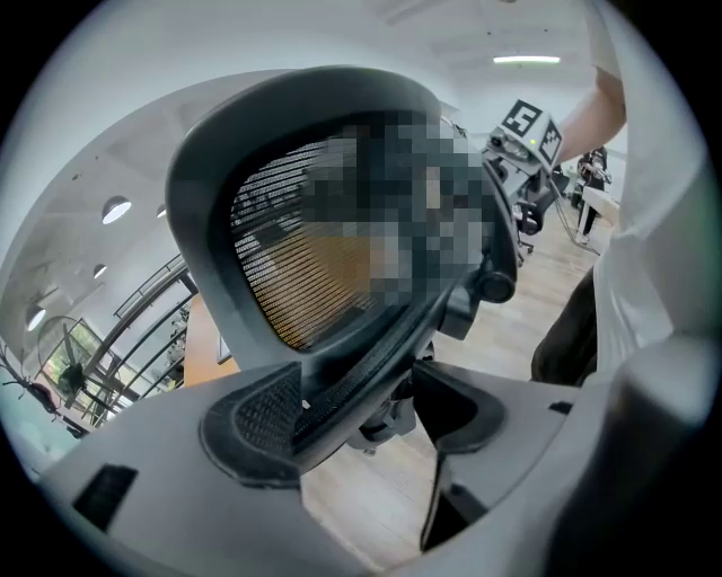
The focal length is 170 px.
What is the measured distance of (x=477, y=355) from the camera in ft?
3.05

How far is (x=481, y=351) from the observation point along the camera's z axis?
3.100ft

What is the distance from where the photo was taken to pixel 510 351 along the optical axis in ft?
2.83

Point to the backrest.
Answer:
[304,224]

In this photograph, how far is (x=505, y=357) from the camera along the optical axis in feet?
2.77

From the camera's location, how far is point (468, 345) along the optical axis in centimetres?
100.6

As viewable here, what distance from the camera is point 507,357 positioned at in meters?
0.84
